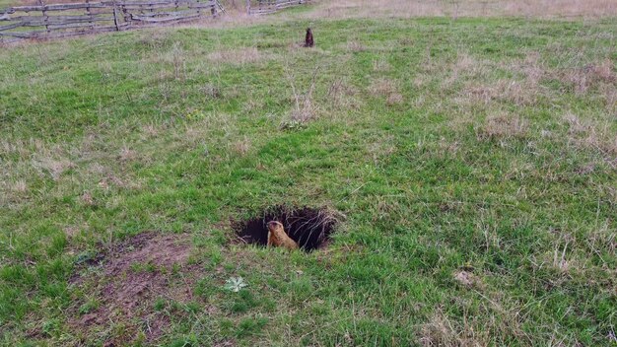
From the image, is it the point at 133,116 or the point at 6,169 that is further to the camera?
the point at 133,116

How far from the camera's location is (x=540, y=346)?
3051 millimetres

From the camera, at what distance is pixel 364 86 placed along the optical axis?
850 cm

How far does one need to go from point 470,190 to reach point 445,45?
25.1 ft

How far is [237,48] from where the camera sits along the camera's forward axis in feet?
39.1

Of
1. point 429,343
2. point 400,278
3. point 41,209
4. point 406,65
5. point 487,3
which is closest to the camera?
point 429,343

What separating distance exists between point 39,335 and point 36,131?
17.4 ft

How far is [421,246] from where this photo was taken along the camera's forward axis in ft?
13.3

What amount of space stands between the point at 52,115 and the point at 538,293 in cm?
838

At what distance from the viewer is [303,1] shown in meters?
24.9

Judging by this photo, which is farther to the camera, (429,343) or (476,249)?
(476,249)

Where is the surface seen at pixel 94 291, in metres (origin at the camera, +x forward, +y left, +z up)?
(3.83, 1.93, -1.06)

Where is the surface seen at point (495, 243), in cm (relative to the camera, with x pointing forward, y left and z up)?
(398, -175, -66)

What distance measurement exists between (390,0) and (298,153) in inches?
702

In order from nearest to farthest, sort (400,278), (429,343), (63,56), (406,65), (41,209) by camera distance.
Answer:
(429,343)
(400,278)
(41,209)
(406,65)
(63,56)

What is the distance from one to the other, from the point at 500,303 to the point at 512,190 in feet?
5.95

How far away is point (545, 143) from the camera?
5656mm

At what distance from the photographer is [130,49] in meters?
12.3

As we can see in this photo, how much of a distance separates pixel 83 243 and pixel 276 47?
29.5ft

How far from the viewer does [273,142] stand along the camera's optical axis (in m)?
6.20

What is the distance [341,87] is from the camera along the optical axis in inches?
328

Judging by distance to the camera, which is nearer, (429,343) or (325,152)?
(429,343)

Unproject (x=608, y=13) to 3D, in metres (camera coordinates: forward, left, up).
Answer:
(14.38, -10.17, 5.43)
